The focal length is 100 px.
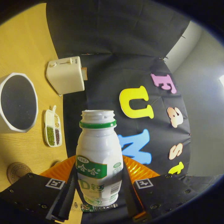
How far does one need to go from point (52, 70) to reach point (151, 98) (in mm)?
970

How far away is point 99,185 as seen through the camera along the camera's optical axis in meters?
0.08

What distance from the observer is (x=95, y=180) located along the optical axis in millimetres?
84

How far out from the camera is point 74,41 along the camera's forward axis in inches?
28.15

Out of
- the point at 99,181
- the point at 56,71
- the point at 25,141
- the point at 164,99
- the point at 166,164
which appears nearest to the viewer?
the point at 99,181

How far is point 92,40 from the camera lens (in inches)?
30.89

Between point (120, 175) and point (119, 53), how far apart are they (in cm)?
134.1

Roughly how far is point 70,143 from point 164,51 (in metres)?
1.78

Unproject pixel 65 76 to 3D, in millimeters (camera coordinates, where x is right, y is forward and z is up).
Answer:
(-254, 492, 231)

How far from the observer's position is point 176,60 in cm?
160.7

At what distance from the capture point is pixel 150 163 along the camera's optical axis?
808mm

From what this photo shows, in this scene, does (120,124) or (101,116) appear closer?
(101,116)

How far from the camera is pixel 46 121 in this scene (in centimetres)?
37.7

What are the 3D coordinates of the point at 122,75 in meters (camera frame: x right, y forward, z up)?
(0.125, 1.056, 0.457)

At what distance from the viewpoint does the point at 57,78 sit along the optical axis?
1.592 ft

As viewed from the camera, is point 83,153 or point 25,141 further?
point 25,141

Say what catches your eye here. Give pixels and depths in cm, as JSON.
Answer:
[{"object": "bottle", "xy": [98, 155], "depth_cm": 8.7}]

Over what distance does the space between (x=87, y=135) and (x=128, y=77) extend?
3.624 ft
